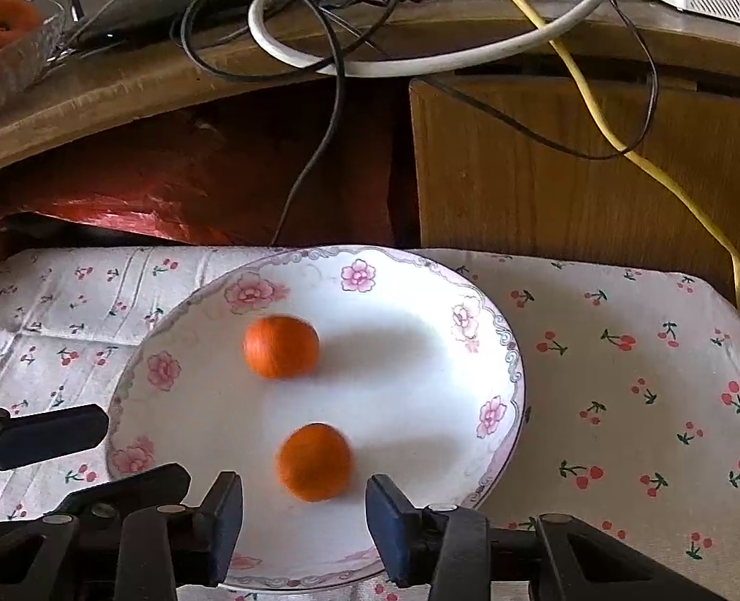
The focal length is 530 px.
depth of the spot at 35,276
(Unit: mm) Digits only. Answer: 359
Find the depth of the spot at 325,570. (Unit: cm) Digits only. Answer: 15.7
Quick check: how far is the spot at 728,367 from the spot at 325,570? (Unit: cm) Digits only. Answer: 21.2
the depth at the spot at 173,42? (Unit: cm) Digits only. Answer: 28.8
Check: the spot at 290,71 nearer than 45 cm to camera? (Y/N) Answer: Y
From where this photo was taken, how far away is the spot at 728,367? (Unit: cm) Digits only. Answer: 21.7
